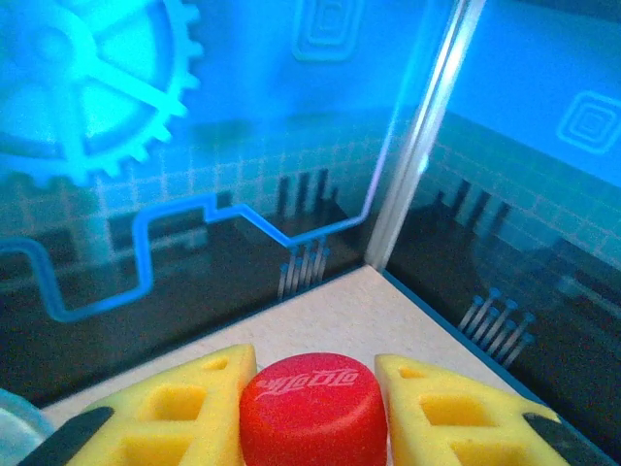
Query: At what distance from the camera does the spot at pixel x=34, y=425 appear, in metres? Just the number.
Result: 0.258
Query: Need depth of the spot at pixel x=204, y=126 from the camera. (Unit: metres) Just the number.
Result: 0.479
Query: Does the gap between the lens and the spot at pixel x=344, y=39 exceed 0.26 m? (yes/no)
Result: Yes
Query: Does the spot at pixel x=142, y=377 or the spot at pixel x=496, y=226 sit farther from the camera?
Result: spot at pixel x=496, y=226
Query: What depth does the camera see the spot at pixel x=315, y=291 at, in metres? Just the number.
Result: 0.841
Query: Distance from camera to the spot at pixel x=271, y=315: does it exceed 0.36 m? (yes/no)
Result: Yes
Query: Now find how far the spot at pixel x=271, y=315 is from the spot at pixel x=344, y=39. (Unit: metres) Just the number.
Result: 0.514
